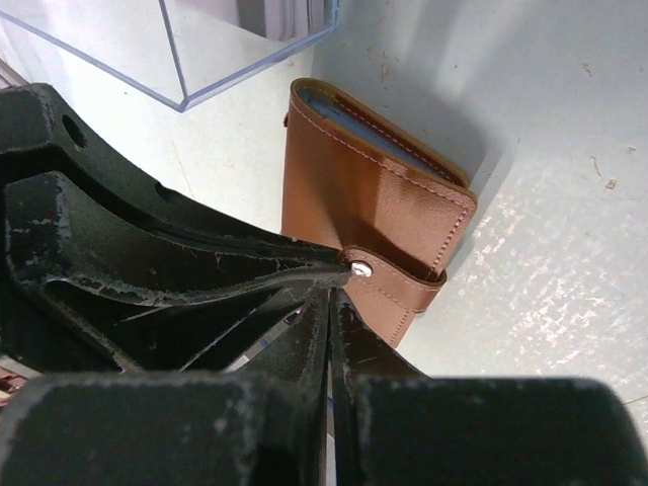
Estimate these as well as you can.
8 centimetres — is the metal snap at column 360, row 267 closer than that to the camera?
no
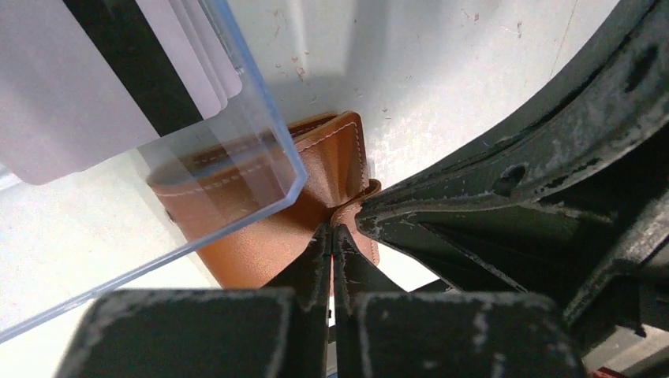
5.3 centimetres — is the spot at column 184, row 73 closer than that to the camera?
no
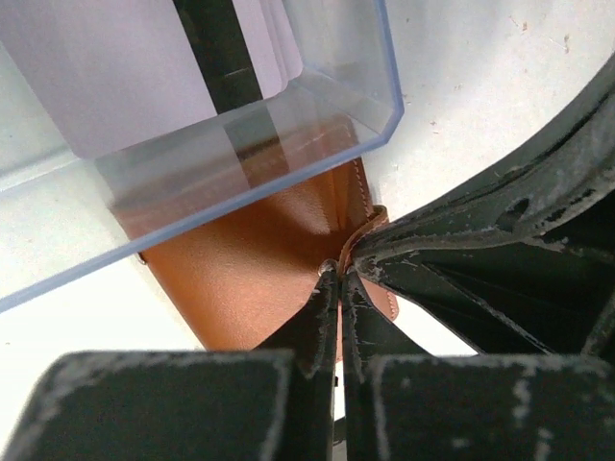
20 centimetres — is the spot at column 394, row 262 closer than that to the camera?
yes
